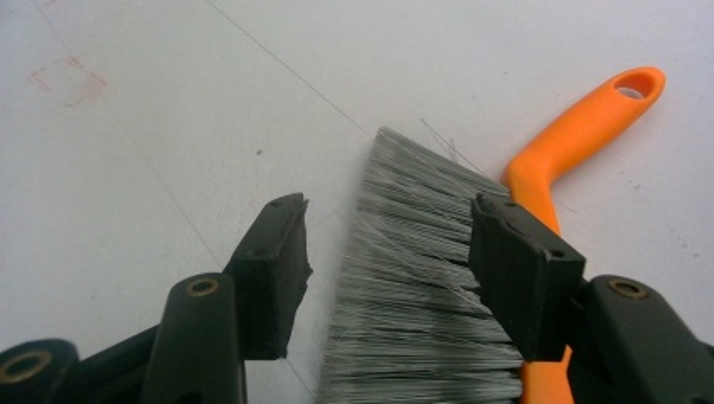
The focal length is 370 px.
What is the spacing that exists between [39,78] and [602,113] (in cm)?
30.3

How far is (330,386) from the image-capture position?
0.413 ft

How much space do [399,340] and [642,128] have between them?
166mm

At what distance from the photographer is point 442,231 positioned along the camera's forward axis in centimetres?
15.5

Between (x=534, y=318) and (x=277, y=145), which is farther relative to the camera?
(x=277, y=145)

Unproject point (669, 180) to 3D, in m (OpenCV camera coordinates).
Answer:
(0.146, -0.010, 0.169)

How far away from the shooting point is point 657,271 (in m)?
0.15

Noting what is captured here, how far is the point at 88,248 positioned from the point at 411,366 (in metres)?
0.14

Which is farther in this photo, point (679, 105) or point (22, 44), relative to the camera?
point (22, 44)

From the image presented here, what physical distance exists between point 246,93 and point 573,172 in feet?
0.56

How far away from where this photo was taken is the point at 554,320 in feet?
0.23

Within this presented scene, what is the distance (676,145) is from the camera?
0.18m

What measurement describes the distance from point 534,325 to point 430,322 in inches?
2.71

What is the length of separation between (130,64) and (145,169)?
8.4cm

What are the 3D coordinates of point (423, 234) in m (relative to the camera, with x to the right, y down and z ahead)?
(0.028, 0.014, 0.155)

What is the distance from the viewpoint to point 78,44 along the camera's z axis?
8.94 inches

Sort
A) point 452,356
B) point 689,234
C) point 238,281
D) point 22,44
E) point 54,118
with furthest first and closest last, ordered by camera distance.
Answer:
1. point 22,44
2. point 54,118
3. point 689,234
4. point 452,356
5. point 238,281

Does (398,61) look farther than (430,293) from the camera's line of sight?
Yes

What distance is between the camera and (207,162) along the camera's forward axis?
177mm

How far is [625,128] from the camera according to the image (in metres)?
0.17

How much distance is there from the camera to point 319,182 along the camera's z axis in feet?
0.56

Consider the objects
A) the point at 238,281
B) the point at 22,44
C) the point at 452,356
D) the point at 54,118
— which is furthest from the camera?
the point at 22,44

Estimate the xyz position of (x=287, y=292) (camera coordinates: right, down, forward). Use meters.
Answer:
(-0.015, 0.019, 0.078)
